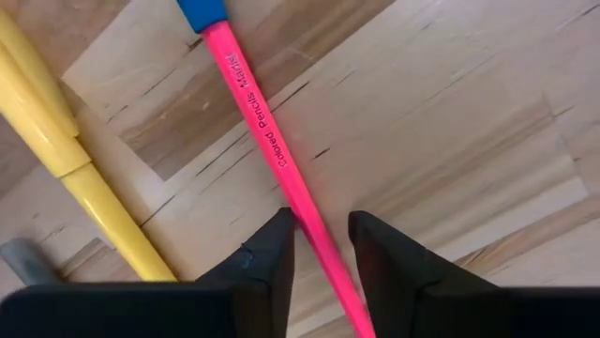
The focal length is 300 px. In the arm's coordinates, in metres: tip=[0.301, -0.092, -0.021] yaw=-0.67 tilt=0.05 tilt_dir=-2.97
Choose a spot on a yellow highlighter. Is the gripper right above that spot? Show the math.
Yellow highlighter: at (34, 108)
Going straight down, the gripper lands at: (330, 224)
Error right in the picture ≈ -0.088 m
Error up in the picture ≈ 0.044 m
Picture right, in the arm's axes = (cos(yaw), sin(yaw)) = (cos(-0.67), sin(-0.67)) = (0.784, -0.621)
Picture up, in the arm's axes = (-sin(yaw), cos(yaw)) = (0.621, 0.784)
Move = error right * picture right + error up * picture up = -0.088 * (0.784, -0.621) + 0.044 * (0.621, 0.784) = (-0.042, 0.089) m
Target = tip + move = (0.301, -0.092) + (-0.042, 0.089) = (0.259, -0.003) m
Length of the move = sqrt((-0.042)^2 + 0.089^2) = 0.098 m
Lined up (within 0.02 m)? 0.098 >= 0.02, so no
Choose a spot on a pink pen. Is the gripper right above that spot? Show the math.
Pink pen: at (242, 80)
Going straight down, the gripper lands at: (330, 224)
Error right in the picture ≈ -0.026 m
Error up in the picture ≈ 0.051 m
Picture right, in the arm's axes = (cos(yaw), sin(yaw)) = (cos(-0.67), sin(-0.67)) = (0.784, -0.621)
Picture up, in the arm's axes = (-sin(yaw), cos(yaw)) = (0.621, 0.784)
Move = error right * picture right + error up * picture up = -0.026 * (0.784, -0.621) + 0.051 * (0.621, 0.784) = (0.011, 0.056) m
Target = tip + move = (0.301, -0.092) + (0.011, 0.056) = (0.312, -0.036) m
Length of the move = sqrt(0.011^2 + 0.056^2) = 0.057 m
Lined up (within 0.02 m)? 0.057 >= 0.02, so no
